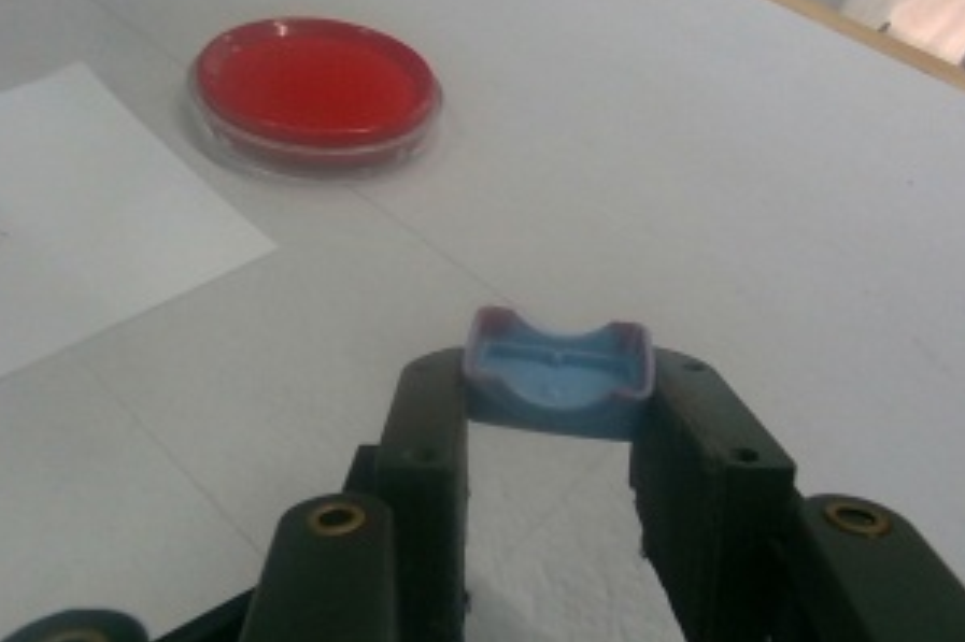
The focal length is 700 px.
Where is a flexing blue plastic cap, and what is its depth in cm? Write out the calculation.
Pixel: (563, 385)
Endpoints: (462, 362), (655, 385)
Apparent size = sqrt((655 - 462)**2 + (385 - 362)**2) = 194 px
True size ~ 2.3 cm
Depth = focal length * true size / apparent size = 700 * 2.3 / 194 = 8.3 cm
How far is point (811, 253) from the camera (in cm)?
23.2
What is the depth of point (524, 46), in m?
0.295
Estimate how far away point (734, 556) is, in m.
0.069
